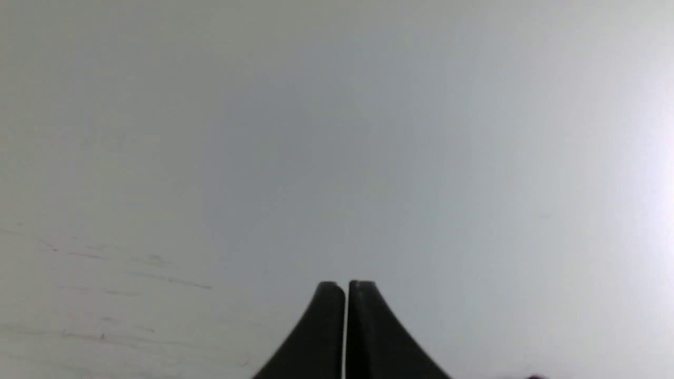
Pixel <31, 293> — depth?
Estimated at 28.7 centimeters.

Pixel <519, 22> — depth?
Estimated at 31.2 centimeters.

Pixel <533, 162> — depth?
Estimated at 30.5 centimeters.

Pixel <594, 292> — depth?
Estimated at 30.1 centimeters.

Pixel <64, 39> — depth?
Estimated at 29.7 centimeters.

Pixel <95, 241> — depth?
Estimated at 28.9 centimeters.

